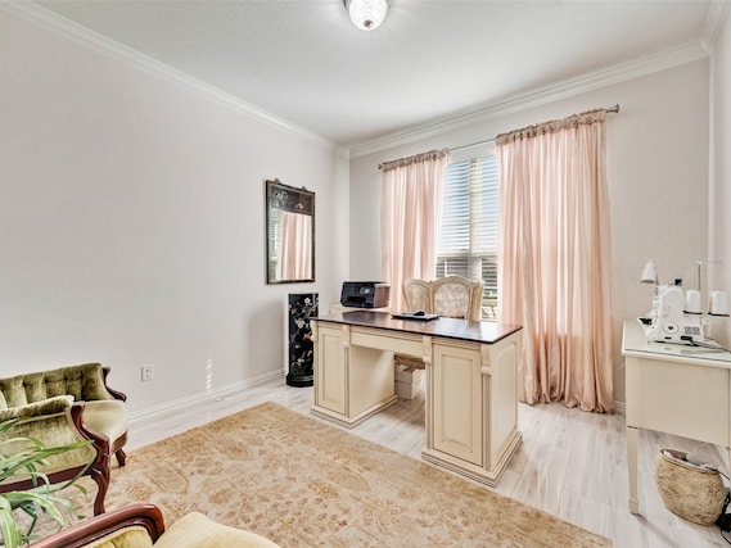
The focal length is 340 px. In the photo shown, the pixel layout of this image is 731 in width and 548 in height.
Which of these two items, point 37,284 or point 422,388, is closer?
point 37,284

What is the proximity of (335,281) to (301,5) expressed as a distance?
2.86m

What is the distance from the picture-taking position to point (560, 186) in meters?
2.89

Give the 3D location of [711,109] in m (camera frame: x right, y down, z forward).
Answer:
(2.41, -1.15, 2.39)

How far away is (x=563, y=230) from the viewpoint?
2.87 meters

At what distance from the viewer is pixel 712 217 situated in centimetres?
236

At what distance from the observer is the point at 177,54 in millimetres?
2467

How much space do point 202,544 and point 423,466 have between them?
1.46m

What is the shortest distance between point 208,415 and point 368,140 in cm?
342

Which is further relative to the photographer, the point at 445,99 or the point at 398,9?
the point at 445,99

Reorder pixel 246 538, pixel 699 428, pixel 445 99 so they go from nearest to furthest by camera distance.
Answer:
1. pixel 246 538
2. pixel 699 428
3. pixel 445 99

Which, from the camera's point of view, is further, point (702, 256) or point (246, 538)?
point (702, 256)

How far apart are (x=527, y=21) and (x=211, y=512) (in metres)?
3.34

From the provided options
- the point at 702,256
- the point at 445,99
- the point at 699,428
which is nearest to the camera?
the point at 699,428

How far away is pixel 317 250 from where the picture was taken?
13.3 ft

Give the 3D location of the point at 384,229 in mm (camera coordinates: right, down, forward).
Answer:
(228, -543, 4059)

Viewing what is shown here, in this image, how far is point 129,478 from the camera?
185cm

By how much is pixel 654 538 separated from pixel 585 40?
2.92 meters

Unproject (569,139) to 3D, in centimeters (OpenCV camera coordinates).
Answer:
(171, -113, 286)

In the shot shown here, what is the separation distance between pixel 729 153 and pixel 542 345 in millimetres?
1729

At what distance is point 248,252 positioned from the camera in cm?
328

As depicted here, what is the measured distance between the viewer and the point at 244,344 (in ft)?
10.7

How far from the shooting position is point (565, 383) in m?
2.85
